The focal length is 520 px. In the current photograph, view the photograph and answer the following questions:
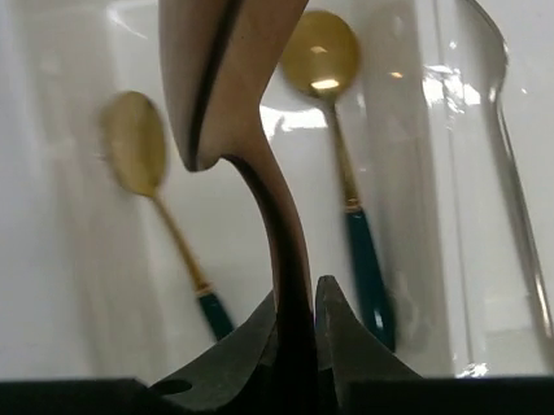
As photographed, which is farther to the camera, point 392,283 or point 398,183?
point 392,283

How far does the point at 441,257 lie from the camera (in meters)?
0.18

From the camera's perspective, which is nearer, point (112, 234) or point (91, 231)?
point (91, 231)

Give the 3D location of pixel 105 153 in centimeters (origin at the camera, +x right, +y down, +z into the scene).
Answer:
(-7.4, -2.3, 23.2)

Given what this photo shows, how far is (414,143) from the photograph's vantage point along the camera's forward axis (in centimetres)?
19.4

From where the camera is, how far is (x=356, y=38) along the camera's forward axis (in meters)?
0.25

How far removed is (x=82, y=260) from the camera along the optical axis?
19.2cm

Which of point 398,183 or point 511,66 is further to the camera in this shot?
point 511,66

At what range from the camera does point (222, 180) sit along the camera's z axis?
0.27 m

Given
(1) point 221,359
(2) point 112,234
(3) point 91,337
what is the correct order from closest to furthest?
1. (1) point 221,359
2. (3) point 91,337
3. (2) point 112,234

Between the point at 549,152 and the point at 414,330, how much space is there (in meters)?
0.12

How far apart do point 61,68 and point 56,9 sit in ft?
0.07

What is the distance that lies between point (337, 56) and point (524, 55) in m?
0.10

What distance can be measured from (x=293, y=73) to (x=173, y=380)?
0.652 ft

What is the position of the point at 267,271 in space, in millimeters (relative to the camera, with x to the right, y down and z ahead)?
(-4, 34, 270)

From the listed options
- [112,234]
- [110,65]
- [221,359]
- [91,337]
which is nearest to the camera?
[221,359]

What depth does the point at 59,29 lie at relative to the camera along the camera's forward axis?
0.20m

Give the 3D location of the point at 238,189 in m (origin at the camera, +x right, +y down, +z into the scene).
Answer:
(-0.019, -0.009, 0.267)

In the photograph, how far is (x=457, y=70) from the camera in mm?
175

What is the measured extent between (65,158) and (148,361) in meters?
0.11

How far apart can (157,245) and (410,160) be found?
0.451 ft

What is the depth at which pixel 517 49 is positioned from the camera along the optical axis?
259 mm

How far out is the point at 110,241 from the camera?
22.3 centimetres
